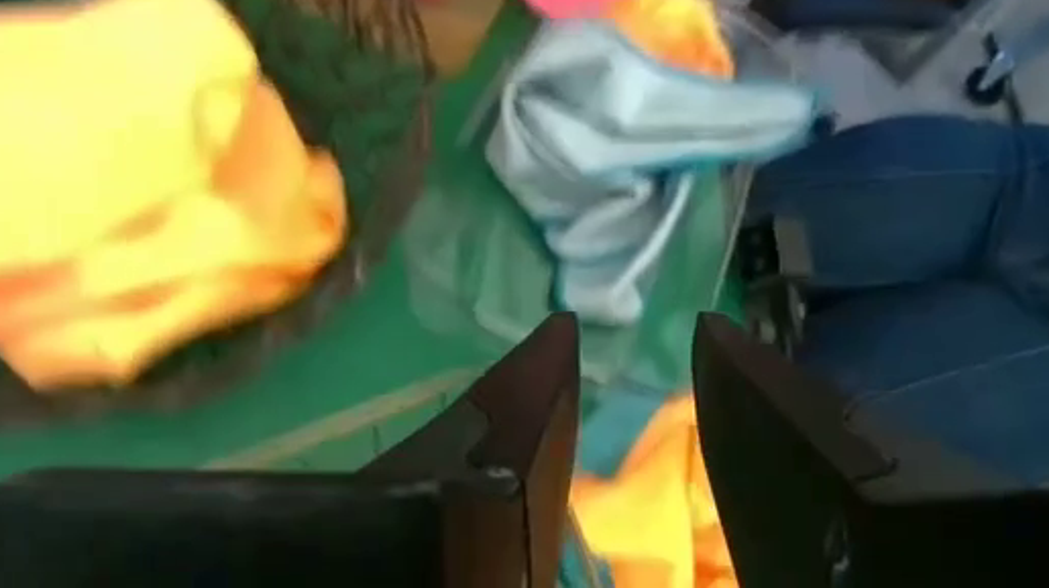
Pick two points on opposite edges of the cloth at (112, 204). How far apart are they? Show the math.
Actual span ~ 15.3 cm
Edge pixels: (77, 1), (141, 370)
Apparent span = sqrt((141 - 77)**2 + (370 - 1)**2) = 375 px
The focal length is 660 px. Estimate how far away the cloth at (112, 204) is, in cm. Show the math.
Depth = focal length * actual span / apparent span = 660 * 15.3 / 375 = 26.9 cm
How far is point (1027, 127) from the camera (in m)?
0.73
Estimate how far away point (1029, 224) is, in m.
0.66
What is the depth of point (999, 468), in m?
0.62
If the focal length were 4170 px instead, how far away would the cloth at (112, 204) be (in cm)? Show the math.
Depth = focal length * actual span / apparent span = 4170 * 15.3 / 375 = 170.1 cm
